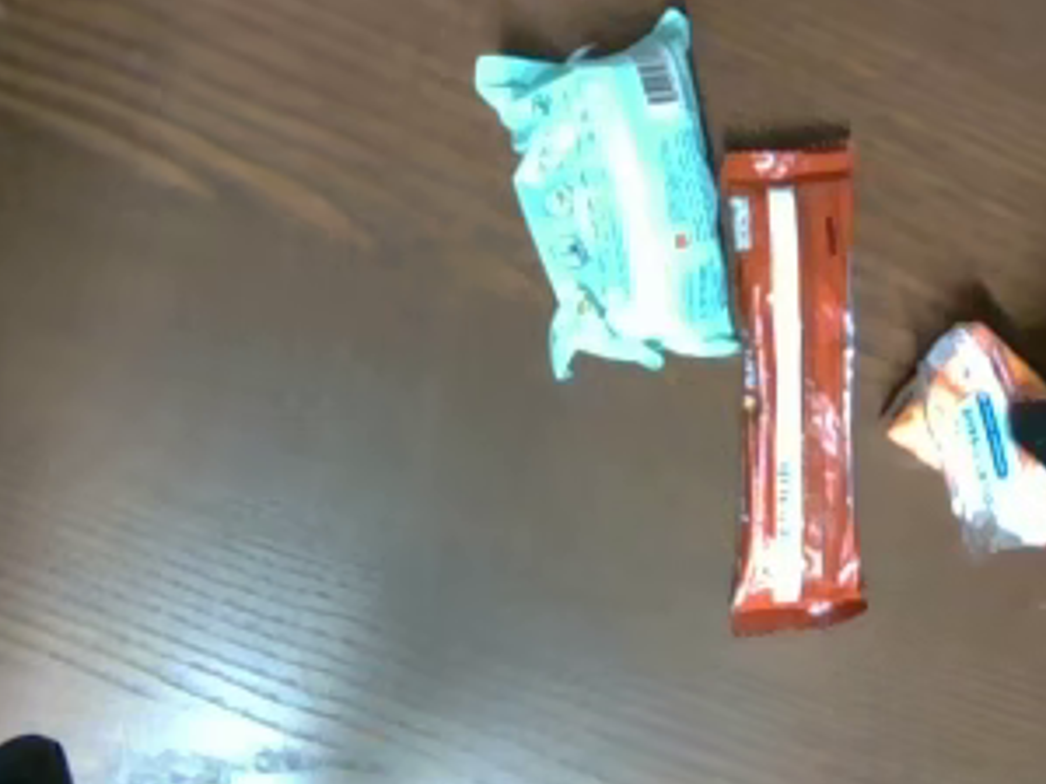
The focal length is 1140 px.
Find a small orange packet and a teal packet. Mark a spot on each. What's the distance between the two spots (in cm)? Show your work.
Small orange packet: pixel (792, 187), depth: about 41.2 cm
Teal packet: pixel (596, 113), depth: about 38.5 cm
Difference across the image: about 7.3 cm
Depth difference = 41.2 - 38.5 = 2.7 cm
Distance = sqrt(difference across the image^2 + depth difference^2) = sqrt(7.3^2 + 2.7^2) = 7.8 cm
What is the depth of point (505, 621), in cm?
43.0
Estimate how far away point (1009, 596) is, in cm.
45.1
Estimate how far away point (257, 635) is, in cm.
42.0
